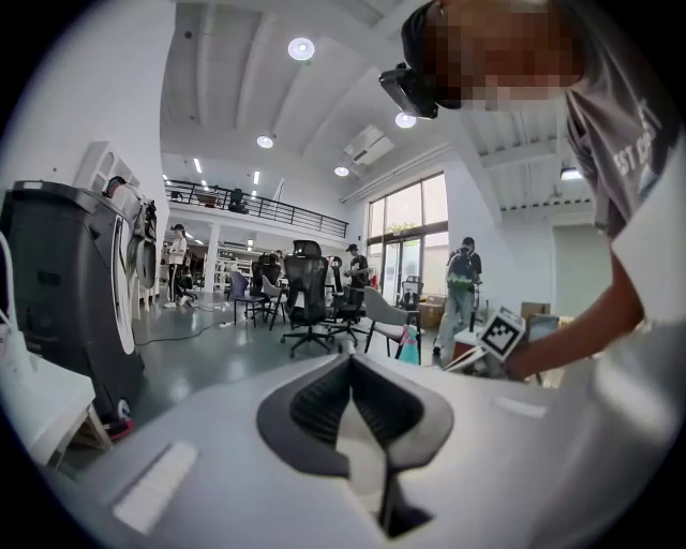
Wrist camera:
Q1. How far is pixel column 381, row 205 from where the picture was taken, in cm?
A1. 646.1

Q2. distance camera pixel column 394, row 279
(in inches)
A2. 221.3

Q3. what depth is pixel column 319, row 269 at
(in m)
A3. 1.586

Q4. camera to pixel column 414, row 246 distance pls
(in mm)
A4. 5126

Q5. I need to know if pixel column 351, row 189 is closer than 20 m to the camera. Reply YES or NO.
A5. YES

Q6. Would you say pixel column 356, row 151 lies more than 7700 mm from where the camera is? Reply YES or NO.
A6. NO

